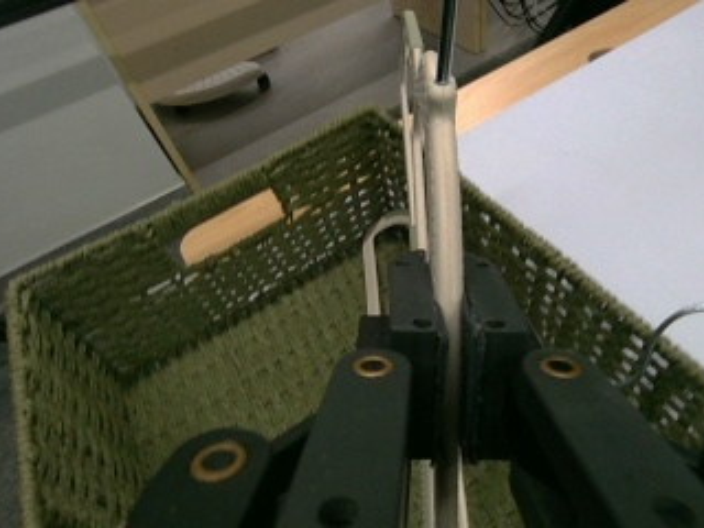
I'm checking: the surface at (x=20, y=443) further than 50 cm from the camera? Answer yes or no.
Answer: no
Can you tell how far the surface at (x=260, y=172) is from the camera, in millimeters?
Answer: Roughly 329 mm.
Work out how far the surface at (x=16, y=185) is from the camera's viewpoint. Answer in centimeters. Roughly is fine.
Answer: Roughly 126 cm from the viewpoint.
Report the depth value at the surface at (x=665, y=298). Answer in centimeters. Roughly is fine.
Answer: The camera is 32 cm from the surface at (x=665, y=298).
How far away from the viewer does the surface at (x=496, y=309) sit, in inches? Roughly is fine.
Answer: 3 in.
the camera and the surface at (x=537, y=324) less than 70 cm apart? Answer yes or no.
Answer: yes
